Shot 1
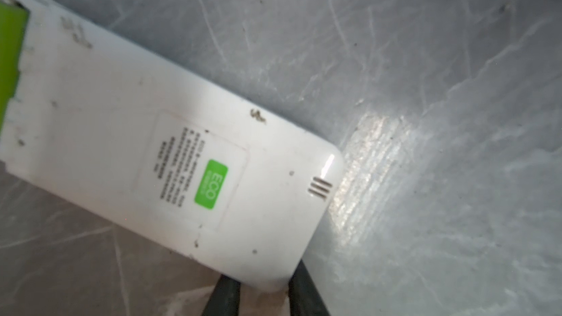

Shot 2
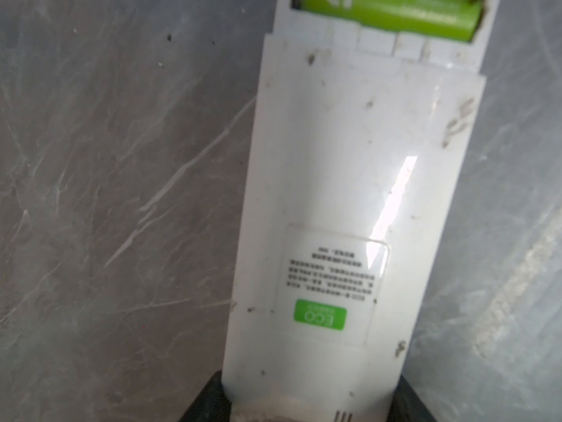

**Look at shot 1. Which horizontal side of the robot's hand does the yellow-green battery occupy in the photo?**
left

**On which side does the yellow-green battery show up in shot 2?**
right

